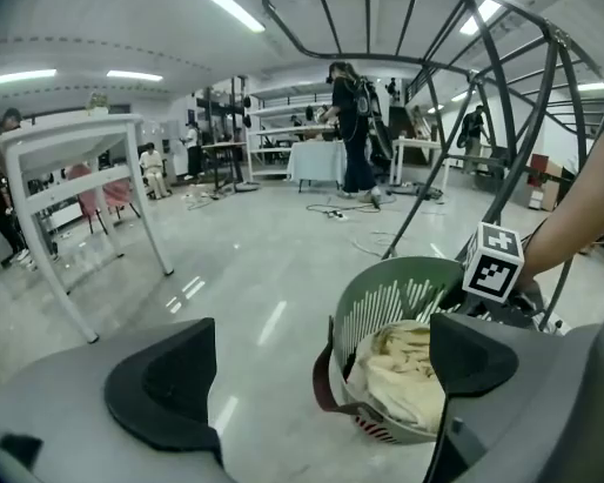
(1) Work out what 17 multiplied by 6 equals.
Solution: 17 multiplied by 6 equals 102.
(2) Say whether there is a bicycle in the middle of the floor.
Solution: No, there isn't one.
(3) closer to camera: the spot at (163, 198) or the spot at (357, 364)? Tell me briefly.
Solution: the spot at (357, 364)
(4) Could you work out the distance between the spot at (340, 173) and the basket @ (382, 299)? I need it in m. No need to be exact. Tell me briefly.
Solution: Around 2.0 m.
(5) Let me know the depth of the basket @ (382, 299). I need it in m. No need to be exact. Tell me briefly.
Solution: Roughly 0.4 m from the viewpoint.
(6) which is deeper the spot at (373, 354) or the spot at (414, 294)
Answer in a sentence.
Solution: The spot at (414, 294), it's more distant.
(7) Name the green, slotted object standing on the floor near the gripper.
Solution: It is a laundry-style basket with cloth inside.
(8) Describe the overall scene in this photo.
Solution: A gripper camera looks out over a bright indoor room with a shiny pale floor, with a green basket holding cream cloth close by. Several people are standing or sitting farther back among tables and shelves. Dark metal bars curve across the upper right, and a person's arm reaches in from the right.
